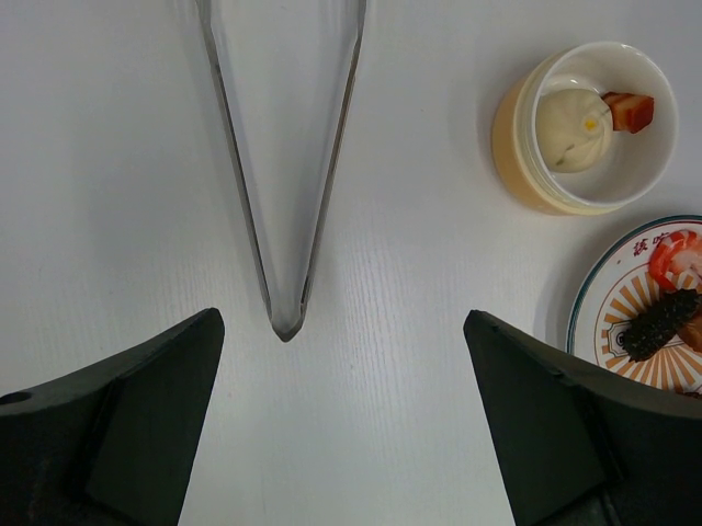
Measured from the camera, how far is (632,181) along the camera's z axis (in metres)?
0.301

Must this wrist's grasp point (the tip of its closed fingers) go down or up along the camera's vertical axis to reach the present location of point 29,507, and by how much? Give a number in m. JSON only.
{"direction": "down", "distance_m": 0.017}

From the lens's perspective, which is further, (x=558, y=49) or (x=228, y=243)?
(x=558, y=49)

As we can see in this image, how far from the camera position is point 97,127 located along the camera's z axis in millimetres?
287

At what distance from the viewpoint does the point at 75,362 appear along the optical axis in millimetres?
294

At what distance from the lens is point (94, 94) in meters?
0.285

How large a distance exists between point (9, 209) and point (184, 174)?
0.116 m

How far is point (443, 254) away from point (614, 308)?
0.502ft

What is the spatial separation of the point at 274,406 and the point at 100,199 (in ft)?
0.622

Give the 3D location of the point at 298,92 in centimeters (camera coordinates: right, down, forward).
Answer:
(-3.8, -12.5, 30.4)

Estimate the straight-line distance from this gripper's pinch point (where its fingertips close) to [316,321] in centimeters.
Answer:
17.0

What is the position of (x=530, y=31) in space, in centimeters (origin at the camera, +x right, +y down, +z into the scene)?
(13.7, -18.2, 32.7)

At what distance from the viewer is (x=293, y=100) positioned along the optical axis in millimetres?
304

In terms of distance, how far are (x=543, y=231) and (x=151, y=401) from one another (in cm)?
31.9

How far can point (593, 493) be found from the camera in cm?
7.4

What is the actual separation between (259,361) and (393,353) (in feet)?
0.328

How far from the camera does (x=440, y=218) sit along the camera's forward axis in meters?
0.325

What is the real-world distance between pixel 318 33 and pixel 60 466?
1.019 feet

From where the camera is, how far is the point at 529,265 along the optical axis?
0.339 meters

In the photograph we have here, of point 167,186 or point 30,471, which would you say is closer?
point 30,471

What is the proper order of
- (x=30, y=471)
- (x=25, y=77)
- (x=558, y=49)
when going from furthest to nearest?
(x=558, y=49) → (x=25, y=77) → (x=30, y=471)

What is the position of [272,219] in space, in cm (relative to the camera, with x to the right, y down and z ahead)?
(-5.7, -3.4, 30.7)

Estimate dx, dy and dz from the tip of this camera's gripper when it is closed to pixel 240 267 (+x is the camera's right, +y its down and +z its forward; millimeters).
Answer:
(-78, -19, 157)

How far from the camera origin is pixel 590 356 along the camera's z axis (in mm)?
345

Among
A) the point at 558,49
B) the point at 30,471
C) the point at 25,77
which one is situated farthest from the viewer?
the point at 558,49

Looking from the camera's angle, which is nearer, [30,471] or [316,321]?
[30,471]

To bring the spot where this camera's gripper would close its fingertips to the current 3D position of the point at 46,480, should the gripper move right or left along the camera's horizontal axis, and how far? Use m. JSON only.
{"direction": "left", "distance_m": 0.044}
